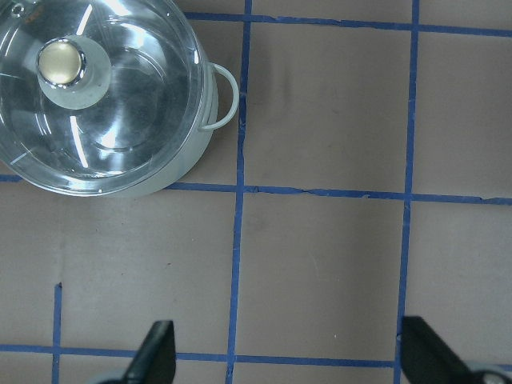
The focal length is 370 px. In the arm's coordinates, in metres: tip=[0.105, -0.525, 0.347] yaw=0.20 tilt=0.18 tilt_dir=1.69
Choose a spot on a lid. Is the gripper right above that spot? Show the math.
Lid: at (102, 76)
Going straight down, the gripper lands at: (264, 251)
Offset right in the picture ≈ -0.151 m
Offset up in the picture ≈ 0.181 m
Picture right, in the arm's axes = (cos(yaw), sin(yaw)) = (cos(0.20), sin(0.20)) = (0.980, 0.199)
Picture up, in the arm's axes = (-sin(yaw), cos(yaw)) = (-0.199, 0.980)
Move = offset right × picture right + offset up × picture up = -0.151 × (0.980, 0.199) + 0.181 × (-0.199, 0.980) = (-0.184, 0.147) m
Target = tip + move = (0.105, -0.525) + (-0.184, 0.147) = (-0.079, -0.378) m
Length of the move = √((-0.184)² + 0.147²) = 0.236 m
Lined up (within 0.02 m)? 0.236 ≥ 0.02, so no
